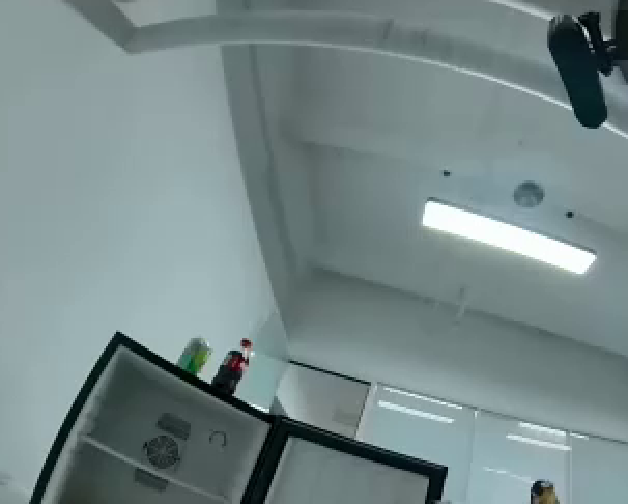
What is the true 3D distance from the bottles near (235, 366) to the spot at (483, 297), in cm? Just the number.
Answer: 276.7
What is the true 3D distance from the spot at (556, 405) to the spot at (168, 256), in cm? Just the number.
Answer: 345.2
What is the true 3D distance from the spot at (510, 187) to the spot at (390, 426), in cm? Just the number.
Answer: 230.9
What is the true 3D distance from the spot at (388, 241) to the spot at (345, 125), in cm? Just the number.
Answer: 112.8
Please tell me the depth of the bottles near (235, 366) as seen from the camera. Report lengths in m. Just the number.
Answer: 0.756
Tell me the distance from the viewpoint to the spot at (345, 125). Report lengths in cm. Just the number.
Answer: 227.5
